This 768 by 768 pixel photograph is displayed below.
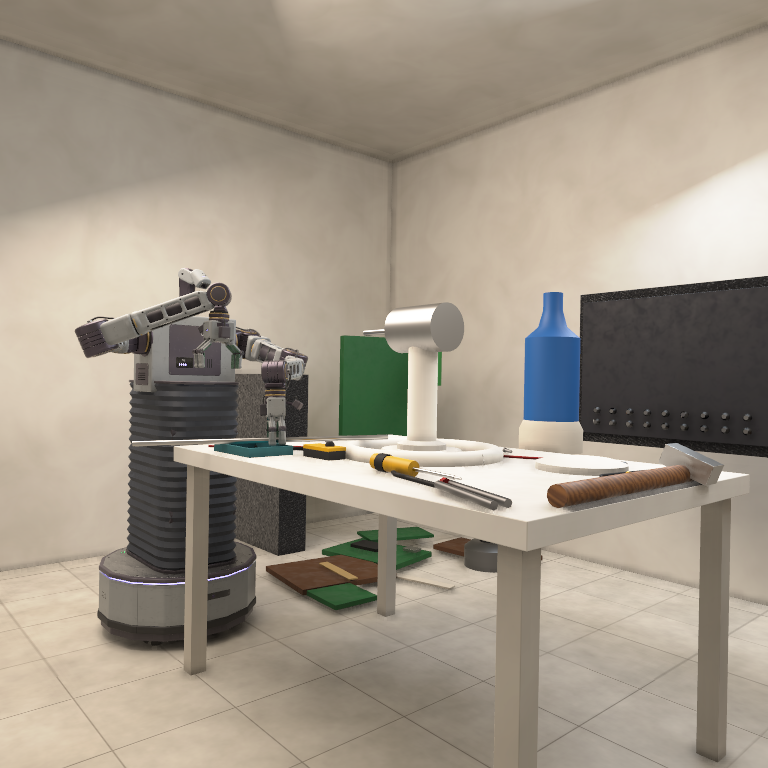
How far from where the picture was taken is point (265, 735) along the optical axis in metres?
1.739

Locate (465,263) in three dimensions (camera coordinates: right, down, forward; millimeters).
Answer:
(538, -795, 4227)

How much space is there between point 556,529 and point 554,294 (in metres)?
1.300

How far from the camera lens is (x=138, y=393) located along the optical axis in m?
2.484

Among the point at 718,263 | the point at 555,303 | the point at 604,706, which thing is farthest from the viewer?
the point at 718,263

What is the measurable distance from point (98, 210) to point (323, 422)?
190.2 cm

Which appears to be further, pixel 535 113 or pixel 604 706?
pixel 535 113

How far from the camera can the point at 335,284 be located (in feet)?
14.626

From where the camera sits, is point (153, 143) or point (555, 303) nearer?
point (555, 303)

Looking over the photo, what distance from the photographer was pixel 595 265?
3.510 metres

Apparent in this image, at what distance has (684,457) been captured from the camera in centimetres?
150.2

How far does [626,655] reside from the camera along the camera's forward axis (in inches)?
90.49

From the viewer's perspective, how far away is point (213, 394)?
7.830 feet

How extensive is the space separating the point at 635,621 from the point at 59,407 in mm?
2920

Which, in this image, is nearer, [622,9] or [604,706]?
[604,706]

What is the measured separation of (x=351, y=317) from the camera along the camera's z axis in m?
4.554

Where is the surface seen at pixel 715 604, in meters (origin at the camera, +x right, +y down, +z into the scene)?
(0.858, 0.570, 1.658)

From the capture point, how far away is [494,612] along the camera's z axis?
2.708m

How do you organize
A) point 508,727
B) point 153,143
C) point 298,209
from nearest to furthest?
1. point 508,727
2. point 153,143
3. point 298,209

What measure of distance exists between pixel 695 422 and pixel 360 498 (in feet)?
5.427

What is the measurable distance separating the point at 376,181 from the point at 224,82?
1.432 m

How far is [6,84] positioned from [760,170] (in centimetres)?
358.8

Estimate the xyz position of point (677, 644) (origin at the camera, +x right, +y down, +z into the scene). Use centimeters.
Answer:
(110.2, 97.8, 240.5)
